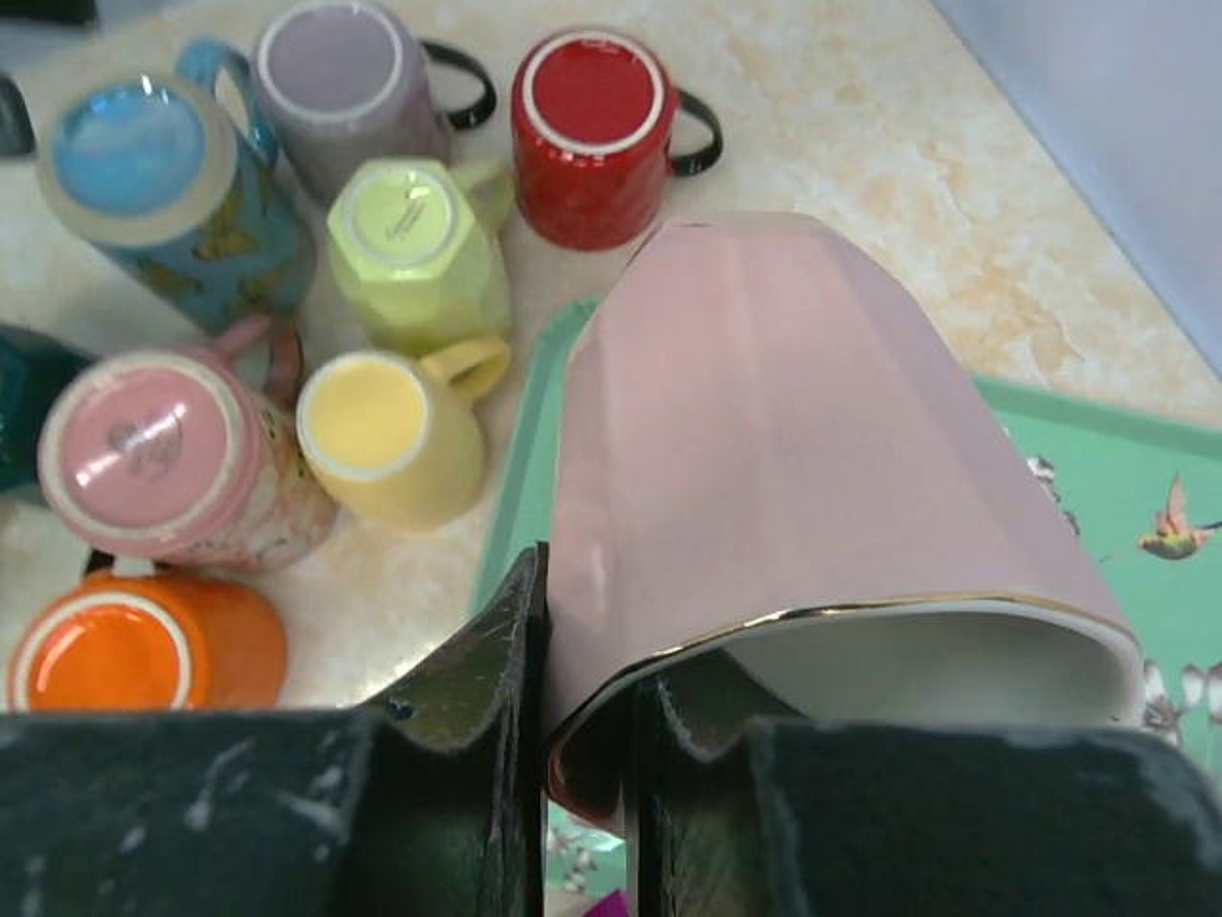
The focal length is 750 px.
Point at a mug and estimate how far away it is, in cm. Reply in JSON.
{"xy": [596, 100], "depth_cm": 36.7}
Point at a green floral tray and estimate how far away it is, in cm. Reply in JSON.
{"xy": [1131, 478], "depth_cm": 43.2}
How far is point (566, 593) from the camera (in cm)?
10.8
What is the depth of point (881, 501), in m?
0.091
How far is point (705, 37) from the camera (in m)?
0.474
